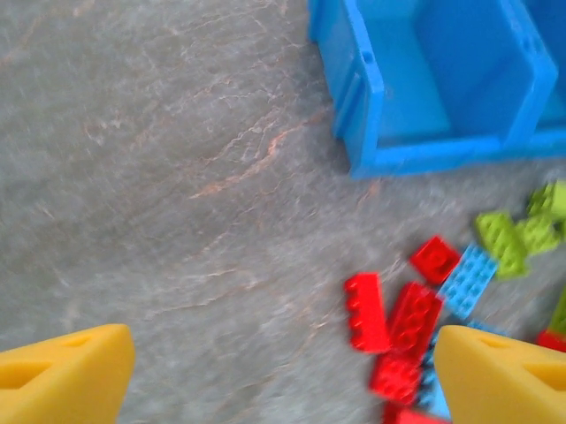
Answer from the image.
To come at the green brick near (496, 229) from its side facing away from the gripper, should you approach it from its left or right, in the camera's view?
right
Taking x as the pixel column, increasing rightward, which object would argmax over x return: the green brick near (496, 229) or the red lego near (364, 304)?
the green brick
